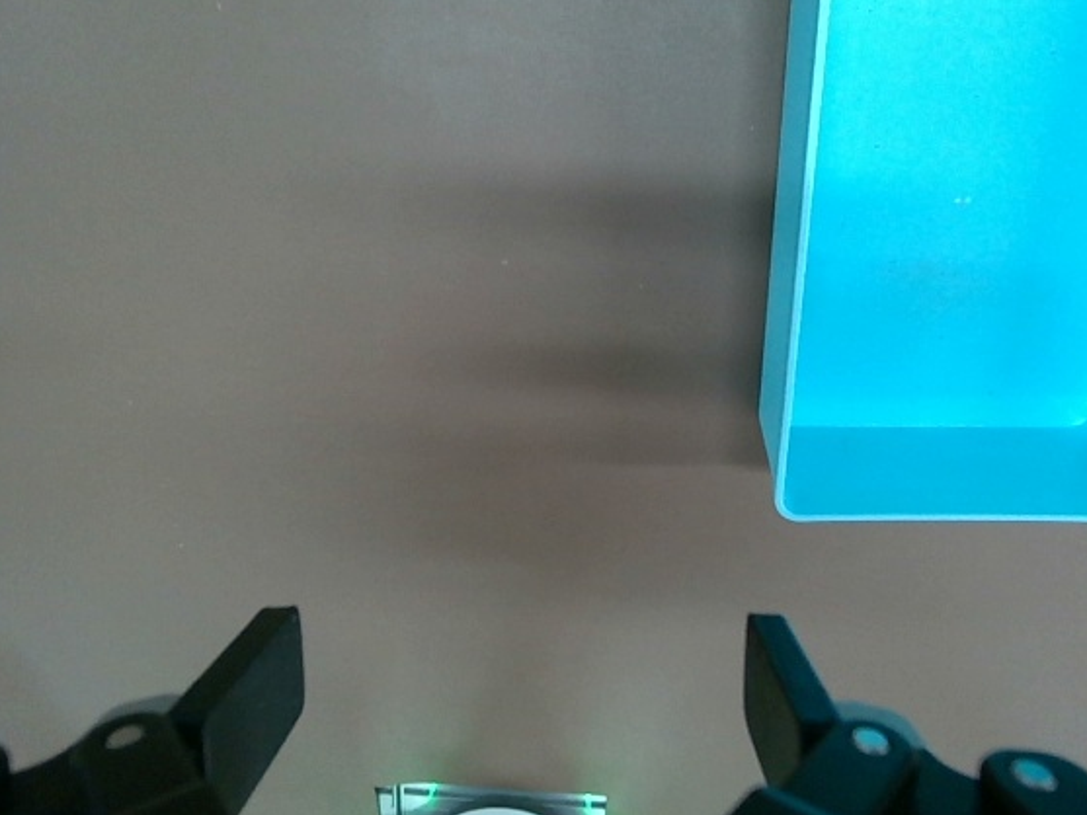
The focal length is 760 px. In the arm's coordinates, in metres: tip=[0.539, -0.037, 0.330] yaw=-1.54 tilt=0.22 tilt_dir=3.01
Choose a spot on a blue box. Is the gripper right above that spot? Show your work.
Blue box: at (980, 355)
Going straight down, the gripper lands at: (576, 279)
Gap right in the image ≈ 0.264 m
Gap up in the image ≈ -0.051 m
Image right, in the arm's axes = (cos(yaw), sin(yaw)) = (cos(-1.54), sin(-1.54)) = (0.031, -1.000)
Image up, in the arm's axes = (-sin(yaw), cos(yaw)) = (1.000, 0.031)
Move = gap right × image right + gap up × image up = 0.264 × (0.031, -1.000) + (-0.051) × (1.000, 0.031) = (-0.043, -0.266) m
Goal = tip + move = (0.539, -0.037) + (-0.043, -0.266) = (0.496, -0.303) m
Length of the move = √((-0.043)² + (-0.266)²) = 0.269 m
Lined up (within 0.02 m)? 0.269 ≥ 0.02, so no
